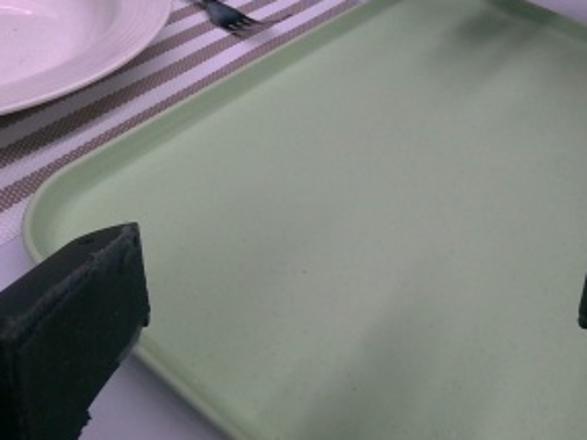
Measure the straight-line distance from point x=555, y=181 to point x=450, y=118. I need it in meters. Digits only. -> 0.067
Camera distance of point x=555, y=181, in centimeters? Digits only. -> 22.9
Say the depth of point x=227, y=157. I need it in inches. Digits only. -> 8.5
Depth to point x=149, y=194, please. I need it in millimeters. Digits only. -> 198
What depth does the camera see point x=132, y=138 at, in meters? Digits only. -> 0.204
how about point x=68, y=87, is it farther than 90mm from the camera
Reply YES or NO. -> YES
